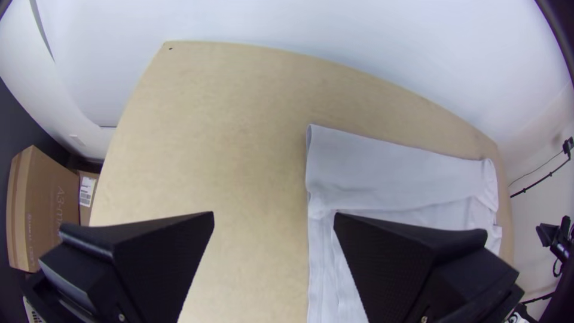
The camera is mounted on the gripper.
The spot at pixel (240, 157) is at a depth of 24.9 centimeters.
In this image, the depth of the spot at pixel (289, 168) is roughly 25.5 centimeters.
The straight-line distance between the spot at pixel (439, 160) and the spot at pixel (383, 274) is 40.0 centimeters.
